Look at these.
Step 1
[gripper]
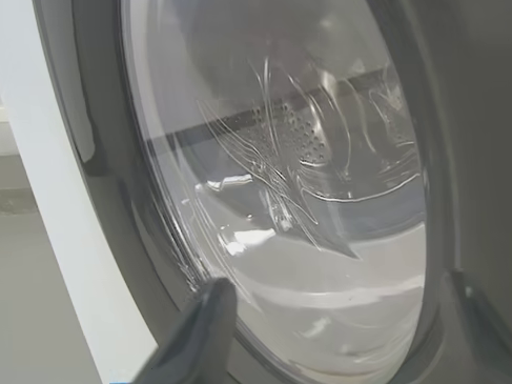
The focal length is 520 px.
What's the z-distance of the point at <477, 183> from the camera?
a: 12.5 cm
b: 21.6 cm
a
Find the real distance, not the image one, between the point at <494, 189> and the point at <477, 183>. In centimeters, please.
0.6 cm
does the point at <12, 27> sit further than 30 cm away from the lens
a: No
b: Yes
b
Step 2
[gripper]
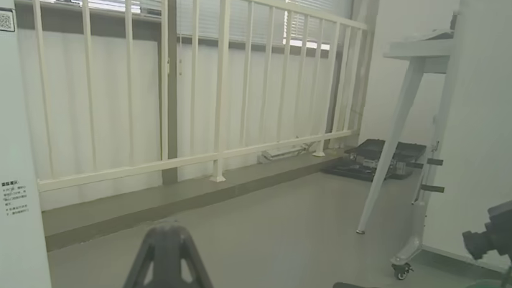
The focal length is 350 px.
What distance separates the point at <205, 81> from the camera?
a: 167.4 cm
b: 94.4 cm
a
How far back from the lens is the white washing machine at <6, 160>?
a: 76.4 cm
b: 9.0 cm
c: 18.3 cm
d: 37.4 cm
d
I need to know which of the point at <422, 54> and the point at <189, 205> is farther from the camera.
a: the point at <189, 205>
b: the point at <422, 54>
a
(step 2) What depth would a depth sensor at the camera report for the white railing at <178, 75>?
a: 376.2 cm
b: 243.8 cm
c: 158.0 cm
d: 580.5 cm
c
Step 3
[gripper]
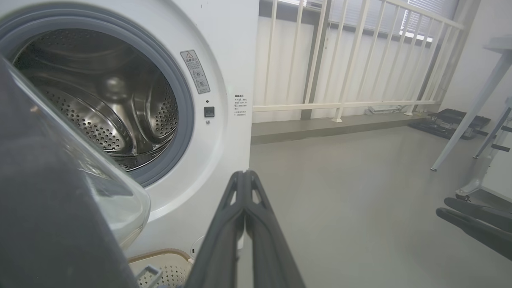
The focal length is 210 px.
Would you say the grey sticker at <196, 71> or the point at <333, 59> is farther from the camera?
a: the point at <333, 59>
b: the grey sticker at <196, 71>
a
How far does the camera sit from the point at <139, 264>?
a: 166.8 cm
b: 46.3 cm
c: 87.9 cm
b
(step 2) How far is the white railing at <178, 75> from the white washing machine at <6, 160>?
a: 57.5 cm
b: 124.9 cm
b
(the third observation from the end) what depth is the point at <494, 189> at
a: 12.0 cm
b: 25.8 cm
a
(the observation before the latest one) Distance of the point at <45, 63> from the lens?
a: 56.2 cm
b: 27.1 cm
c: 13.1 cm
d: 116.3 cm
d
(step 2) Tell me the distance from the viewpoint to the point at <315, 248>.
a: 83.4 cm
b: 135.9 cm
b
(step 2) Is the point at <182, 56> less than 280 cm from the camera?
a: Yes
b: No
a
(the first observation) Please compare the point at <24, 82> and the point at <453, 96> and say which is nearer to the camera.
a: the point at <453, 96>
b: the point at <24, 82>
a
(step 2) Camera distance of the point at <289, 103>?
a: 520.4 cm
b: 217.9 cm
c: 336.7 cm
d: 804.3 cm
b
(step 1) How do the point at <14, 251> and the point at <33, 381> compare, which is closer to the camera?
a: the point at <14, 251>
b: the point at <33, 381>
b
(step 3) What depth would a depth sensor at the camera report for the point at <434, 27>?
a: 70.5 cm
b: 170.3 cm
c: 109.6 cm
b
